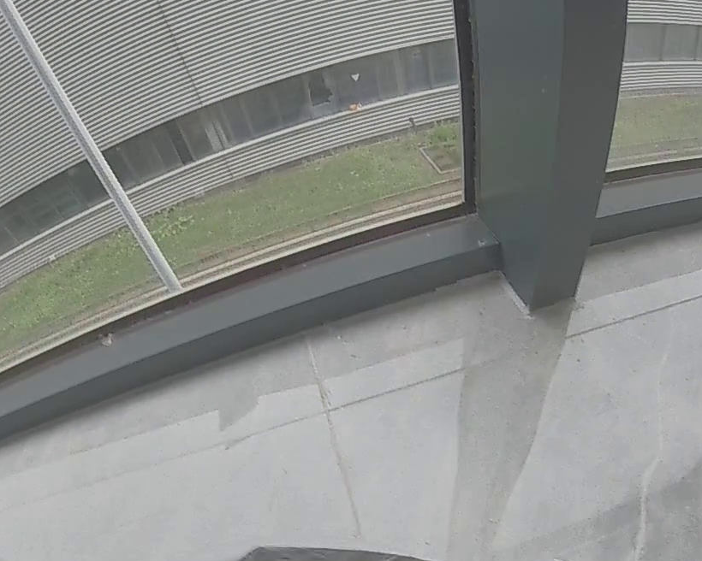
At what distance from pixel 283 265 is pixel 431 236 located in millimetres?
188

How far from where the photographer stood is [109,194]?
18.40 inches

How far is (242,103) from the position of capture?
46.0cm

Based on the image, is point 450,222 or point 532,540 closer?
point 532,540

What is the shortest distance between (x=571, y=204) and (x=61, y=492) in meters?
0.646

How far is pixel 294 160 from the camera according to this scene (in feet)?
1.676

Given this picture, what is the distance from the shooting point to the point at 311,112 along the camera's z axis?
48.4cm

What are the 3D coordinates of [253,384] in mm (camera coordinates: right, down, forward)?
(-112, 117, 494)

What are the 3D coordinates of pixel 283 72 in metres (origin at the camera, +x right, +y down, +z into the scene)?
(-0.062, -0.214, 0.453)

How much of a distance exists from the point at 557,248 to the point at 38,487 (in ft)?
2.199

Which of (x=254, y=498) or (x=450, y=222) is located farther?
(x=450, y=222)

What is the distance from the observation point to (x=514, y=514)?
1.134 ft

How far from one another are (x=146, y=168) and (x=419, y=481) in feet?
1.416

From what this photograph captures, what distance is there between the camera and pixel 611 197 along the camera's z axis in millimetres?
596

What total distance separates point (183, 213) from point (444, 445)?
38.6cm

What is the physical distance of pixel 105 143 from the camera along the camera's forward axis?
0.438 m

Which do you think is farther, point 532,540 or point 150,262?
point 150,262

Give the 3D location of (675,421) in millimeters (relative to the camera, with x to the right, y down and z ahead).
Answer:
(336, 118, 391)

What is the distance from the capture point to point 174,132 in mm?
456

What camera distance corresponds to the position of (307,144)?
0.505 m

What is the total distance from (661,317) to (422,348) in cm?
29.6
